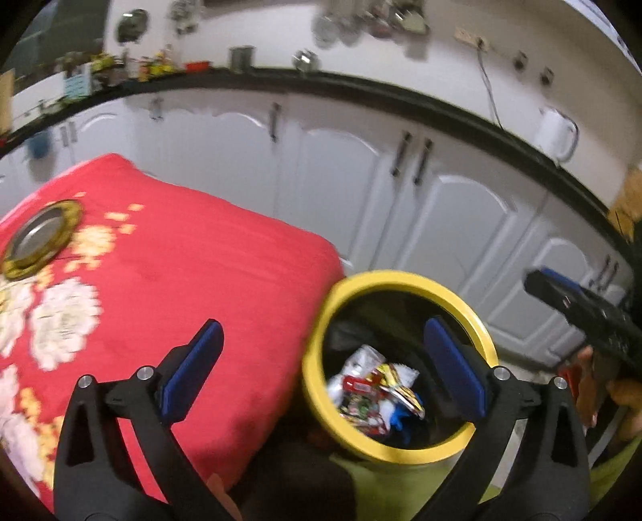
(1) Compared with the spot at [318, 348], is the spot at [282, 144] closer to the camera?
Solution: no
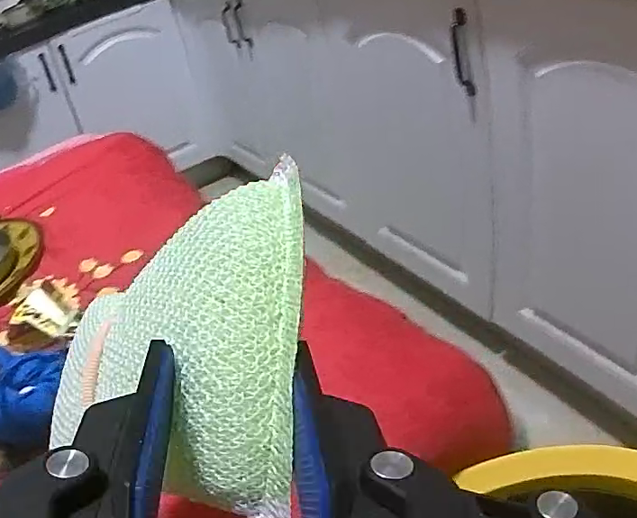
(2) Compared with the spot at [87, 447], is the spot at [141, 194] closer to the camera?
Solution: no
